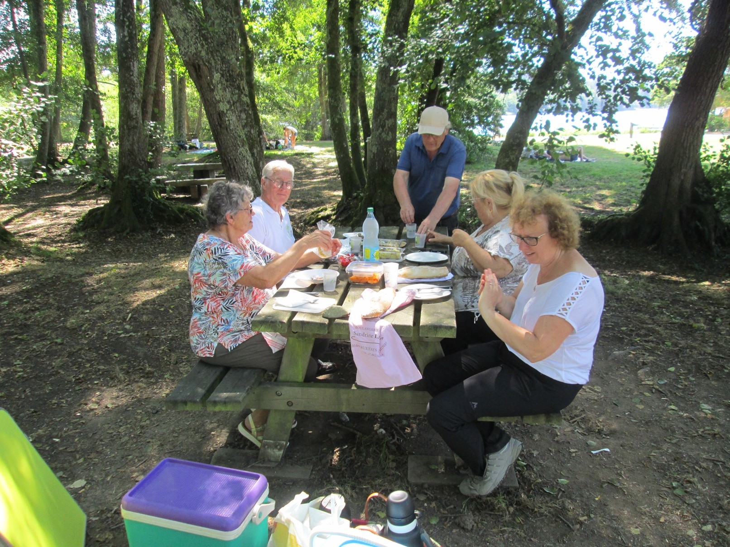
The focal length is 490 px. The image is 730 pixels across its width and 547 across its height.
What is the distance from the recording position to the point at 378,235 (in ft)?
14.1

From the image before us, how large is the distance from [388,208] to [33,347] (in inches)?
173

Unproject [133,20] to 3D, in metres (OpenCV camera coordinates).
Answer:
(-3.53, -3.86, 7.52)

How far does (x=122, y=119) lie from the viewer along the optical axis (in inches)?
301

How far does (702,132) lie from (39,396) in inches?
299

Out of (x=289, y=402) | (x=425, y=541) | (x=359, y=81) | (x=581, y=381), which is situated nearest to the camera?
(x=425, y=541)

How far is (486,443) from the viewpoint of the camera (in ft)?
8.04

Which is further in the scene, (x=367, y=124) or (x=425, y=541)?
(x=367, y=124)

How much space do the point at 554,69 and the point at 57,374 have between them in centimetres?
580

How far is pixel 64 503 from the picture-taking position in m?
2.17

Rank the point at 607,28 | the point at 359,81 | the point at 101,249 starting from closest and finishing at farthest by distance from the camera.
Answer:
1. the point at 607,28
2. the point at 101,249
3. the point at 359,81

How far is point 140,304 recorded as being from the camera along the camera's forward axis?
199 inches

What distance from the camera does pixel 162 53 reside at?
471 inches

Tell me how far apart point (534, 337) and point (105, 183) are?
9.01m

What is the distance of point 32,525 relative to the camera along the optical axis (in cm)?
181

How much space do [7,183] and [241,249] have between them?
6.16m

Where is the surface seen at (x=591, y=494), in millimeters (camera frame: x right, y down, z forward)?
(1165, 1139, 2543)

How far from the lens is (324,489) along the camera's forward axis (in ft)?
8.44

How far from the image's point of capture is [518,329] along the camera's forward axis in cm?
217

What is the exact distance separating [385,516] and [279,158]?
50.0 ft

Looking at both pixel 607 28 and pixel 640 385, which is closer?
pixel 640 385

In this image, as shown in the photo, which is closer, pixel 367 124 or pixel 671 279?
pixel 671 279

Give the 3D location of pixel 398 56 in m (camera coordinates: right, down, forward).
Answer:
(0.43, -2.84, 6.45)
